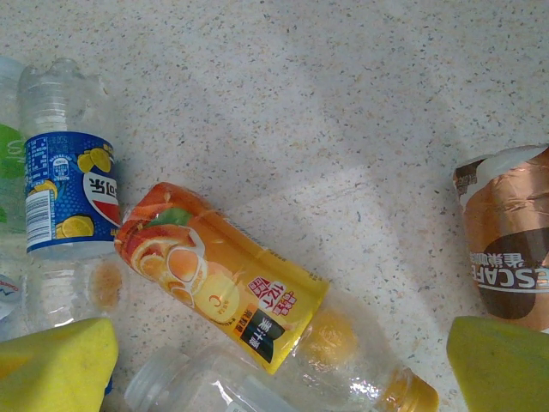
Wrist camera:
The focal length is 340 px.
Operator: How far is the blue-labelled bottle seen at x=69, y=184 from where the picture was taken in mm? Number only.
Robot: 216
Operator: distance from camera to the brown coffee bottle seen at x=510, y=249 in mm? Number only.
Robot: 175
Operator: Pixel x=225, y=299 further away than pixel x=304, y=161? Write 1 for yes and 0 for no.
Robot: 0
Operator: Need the camera-distance difference: pixel x=161, y=79 minus pixel x=413, y=238. [mm] Number only.
Robot: 55
Operator: What's the camera depth reading for the orange-and-yellow labelled bottle seen at x=219, y=283 in mm? Number only.
Robot: 186
Operator: So how far away from us is pixel x=155, y=40 in this picture in mm? Number only.
Robot: 299
Operator: Please compute the straight-line distance between the blue-labelled bottle seen at x=69, y=184 and the orange-and-yellow labelled bottle seen at x=219, y=283. [mm] Number only.
Robot: 122
Operator: In three-dimensional space, how far apart are pixel x=225, y=299 and the brown coffee bottle seen at x=510, y=249 in mm? Number only.
Robot: 155
